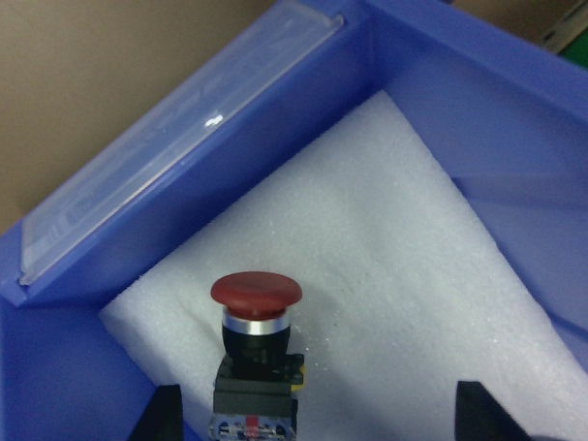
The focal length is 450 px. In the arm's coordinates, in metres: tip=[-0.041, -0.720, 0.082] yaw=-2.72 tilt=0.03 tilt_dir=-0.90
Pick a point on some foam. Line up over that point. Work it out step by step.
Foam: at (415, 305)
Spot straight below the gripper: (308, 346)
Offset right in the image ≈ 0.050 m
Offset up in the image ≈ 0.019 m
Image right, in the arm's axes = (cos(yaw), sin(yaw)) = (cos(-2.72), sin(-2.72)) = (-0.912, -0.409)
Image up, in the arm's axes = (-sin(yaw), cos(yaw)) = (0.409, -0.912)
Move = offset right × image right + offset up × image up = 0.050 × (-0.912, -0.409) + 0.019 × (0.409, -0.912) = (-0.038, -0.038) m
Goal = tip + move = (-0.041, -0.720) + (-0.038, -0.038) = (-0.079, -0.758) m
Length of the move = √((-0.038)² + (-0.038)²) = 0.054 m
Lined up to begin with (within 0.02 m)? 0.054 ≥ 0.02, so no
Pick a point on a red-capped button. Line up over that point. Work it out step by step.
Red-capped button: at (257, 296)
Spot straight below the gripper: (308, 346)
Offset right in the image ≈ -0.020 m
Offset up in the image ≈ 0.033 m
Image right, in the arm's axes = (cos(yaw), sin(yaw)) = (cos(-2.72), sin(-2.72)) = (-0.912, -0.409)
Image up, in the arm's axes = (-sin(yaw), cos(yaw)) = (0.409, -0.912)
Move = offset right × image right + offset up × image up = -0.020 × (-0.912, -0.409) + 0.033 × (0.409, -0.912) = (0.032, -0.022) m
Goal = tip + move = (-0.041, -0.720) + (0.032, -0.022) = (-0.009, -0.742) m
Length of the move = √(0.032² + (-0.022)²) = 0.039 m
Lined up to begin with (within 0.02 m)? 0.039 ≥ 0.02, so no
